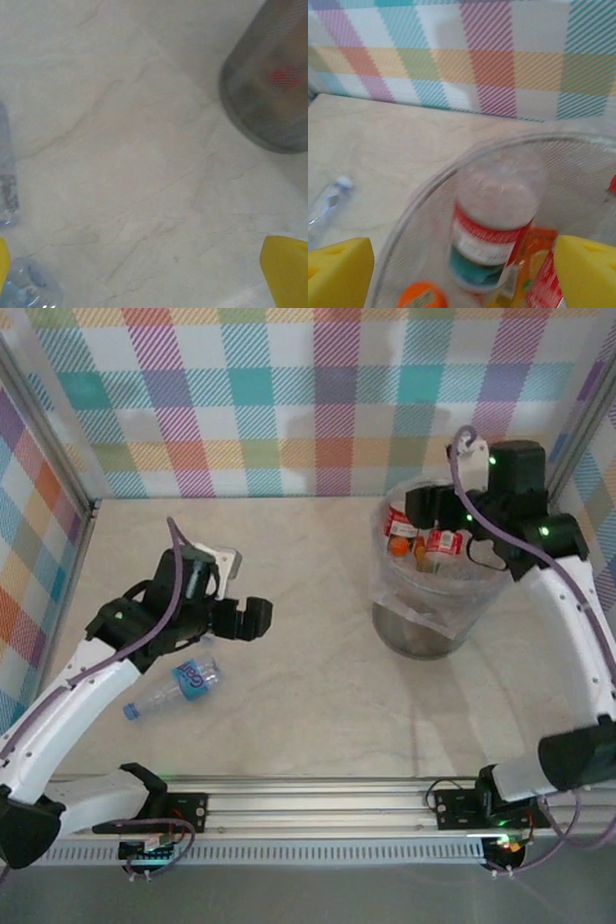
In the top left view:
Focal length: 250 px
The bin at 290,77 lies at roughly 321 millimetres from the camera.
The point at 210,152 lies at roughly 392 millimetres from the camera.
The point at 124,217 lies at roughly 330 millimetres from the camera.
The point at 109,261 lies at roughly 309 millimetres from the camera.
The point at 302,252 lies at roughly 79 millimetres from the camera.
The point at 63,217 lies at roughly 311 millimetres from the camera.
